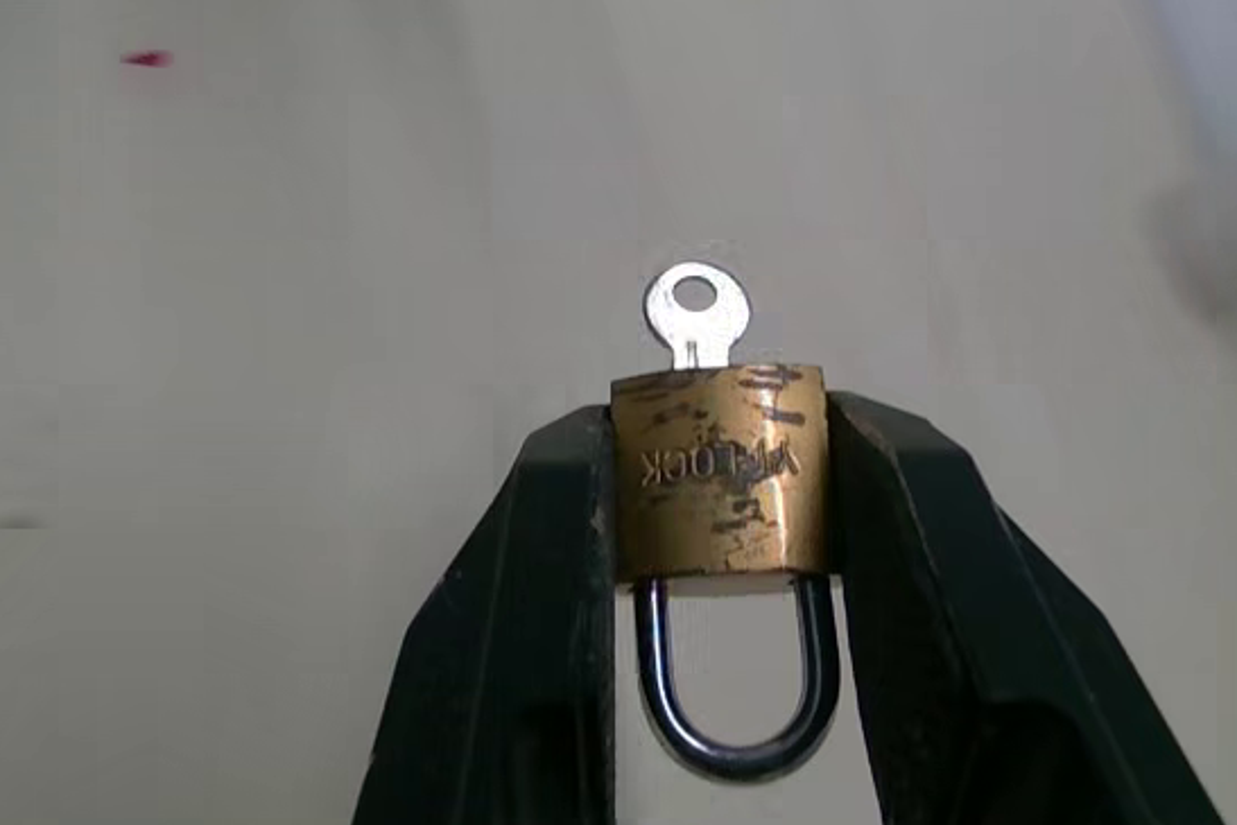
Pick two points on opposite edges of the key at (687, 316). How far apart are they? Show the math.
Real size ≈ 1.2 cm
Opposite edges: (645, 316), (749, 316)
Size in the image = 749 - 645 = 104 px
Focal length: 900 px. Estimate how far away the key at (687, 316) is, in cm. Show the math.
Distance = focal length · real size / size in the image = 900 · 1.2 / 104 = 10.4 cm
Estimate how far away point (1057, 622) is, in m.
0.063
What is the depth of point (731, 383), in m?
0.090
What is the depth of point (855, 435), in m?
0.085
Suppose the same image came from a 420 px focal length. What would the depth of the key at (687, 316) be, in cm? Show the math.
Distance = focal length · real size / size in the image = 420 · 1.2 / 104 = 4.8 cm
